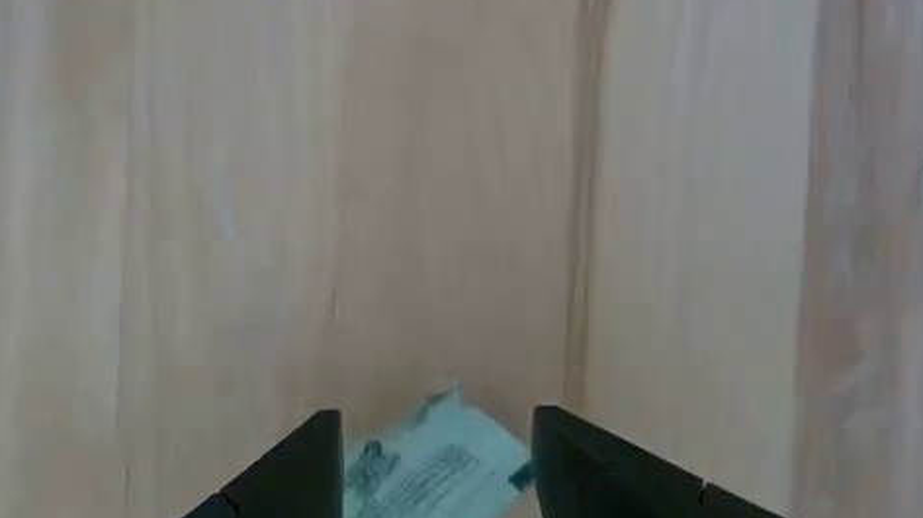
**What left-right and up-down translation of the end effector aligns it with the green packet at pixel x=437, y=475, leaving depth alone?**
right: 0.3 cm and down: 1.9 cm

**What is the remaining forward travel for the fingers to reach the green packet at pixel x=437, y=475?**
1.4 cm

